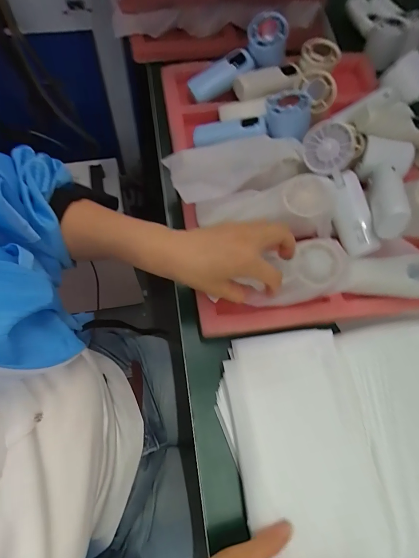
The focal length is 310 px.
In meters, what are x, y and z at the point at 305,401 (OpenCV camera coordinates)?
(0.108, 0.142, 0.347)

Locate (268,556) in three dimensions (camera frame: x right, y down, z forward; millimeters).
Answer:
(54, 257, 260)

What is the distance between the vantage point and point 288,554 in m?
0.268

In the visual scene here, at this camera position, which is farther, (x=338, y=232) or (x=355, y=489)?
(x=338, y=232)

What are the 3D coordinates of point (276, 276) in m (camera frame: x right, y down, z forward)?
(0.067, 0.001, 0.325)

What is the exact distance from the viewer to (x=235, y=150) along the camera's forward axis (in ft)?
1.337

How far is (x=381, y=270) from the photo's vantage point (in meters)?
0.387

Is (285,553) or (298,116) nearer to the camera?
(285,553)

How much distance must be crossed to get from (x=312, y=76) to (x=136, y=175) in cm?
71.6

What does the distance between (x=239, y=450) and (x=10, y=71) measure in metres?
0.875

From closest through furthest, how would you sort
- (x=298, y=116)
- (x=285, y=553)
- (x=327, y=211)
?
(x=285, y=553) → (x=327, y=211) → (x=298, y=116)

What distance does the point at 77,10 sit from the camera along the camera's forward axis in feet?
2.293

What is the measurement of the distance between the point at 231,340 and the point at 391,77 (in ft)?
1.488

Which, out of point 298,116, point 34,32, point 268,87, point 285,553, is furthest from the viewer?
point 34,32

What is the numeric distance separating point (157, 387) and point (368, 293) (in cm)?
33.3

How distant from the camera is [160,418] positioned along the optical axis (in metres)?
0.466

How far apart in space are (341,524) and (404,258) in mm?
299

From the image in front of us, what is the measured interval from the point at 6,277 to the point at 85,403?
0.123 metres

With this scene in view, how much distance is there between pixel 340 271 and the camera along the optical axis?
0.365 metres

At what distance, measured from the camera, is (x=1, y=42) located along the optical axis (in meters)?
0.672

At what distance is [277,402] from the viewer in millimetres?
350

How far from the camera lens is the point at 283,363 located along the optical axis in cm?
35.8

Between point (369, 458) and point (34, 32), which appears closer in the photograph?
point (369, 458)
